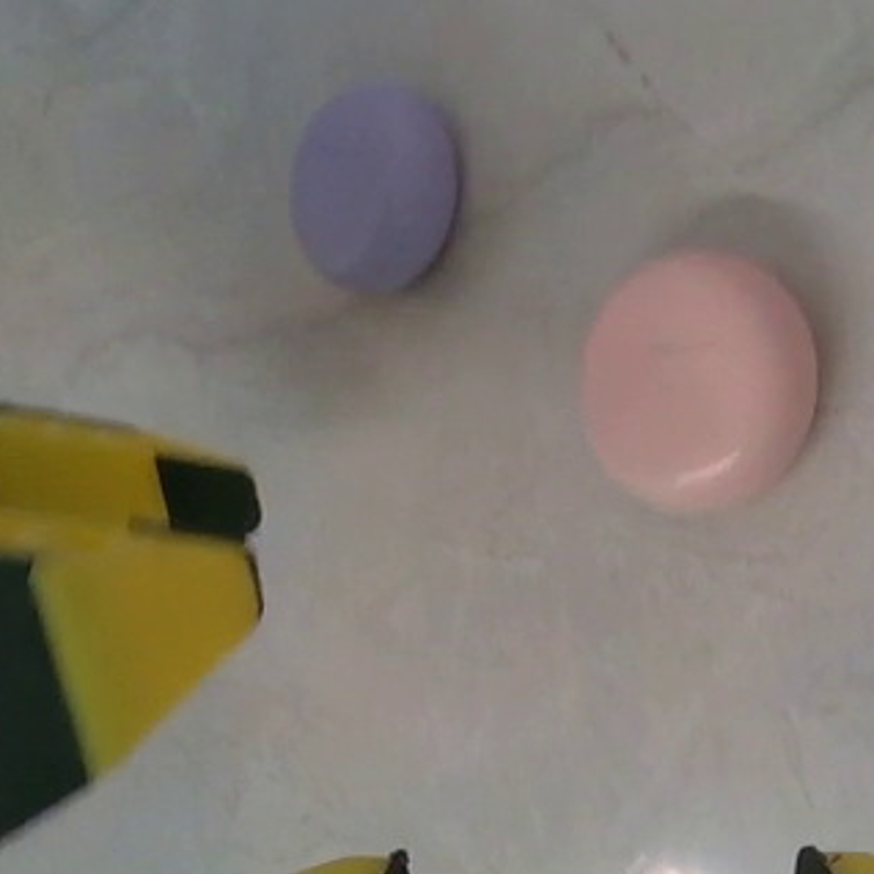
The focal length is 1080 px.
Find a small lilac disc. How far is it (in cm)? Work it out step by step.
Position in the image: (372, 177)
Edges: (375, 86), (375, 292)
Apparent size = 292 - 86 = 206 px
True size ≈ 4.7 cm
Depth = focal length × true size / apparent size = 1080 × 4.7 / 206 = 24.6 cm
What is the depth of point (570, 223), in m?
0.239
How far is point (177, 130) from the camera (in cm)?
33.6
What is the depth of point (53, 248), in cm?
38.8
